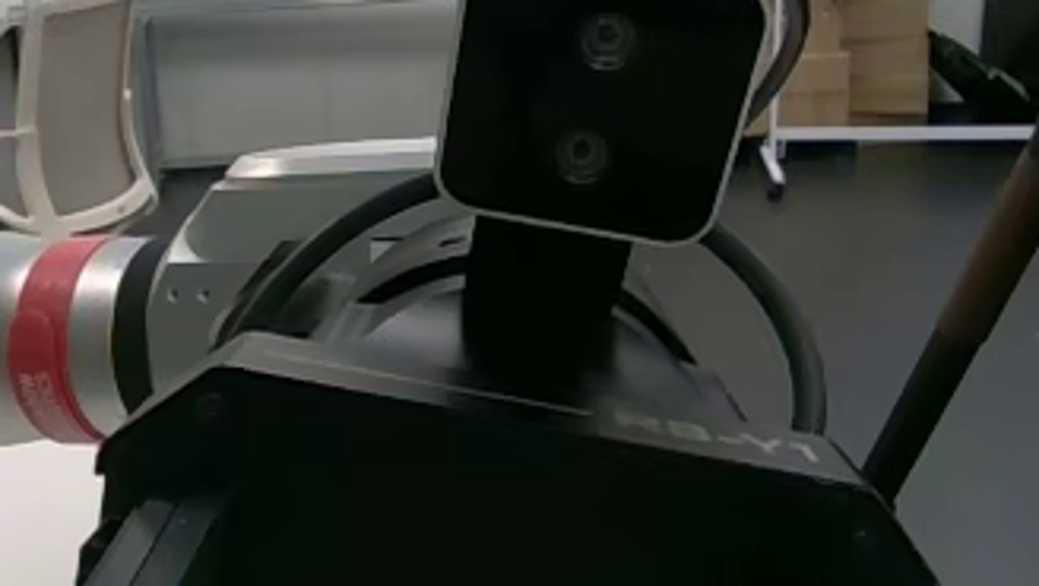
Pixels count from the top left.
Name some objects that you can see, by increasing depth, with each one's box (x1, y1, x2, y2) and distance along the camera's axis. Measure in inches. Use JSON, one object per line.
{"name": "cardboard box", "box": [748, 48, 852, 136], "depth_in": 198.5}
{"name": "cardboard box", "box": [849, 32, 931, 120], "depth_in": 200.0}

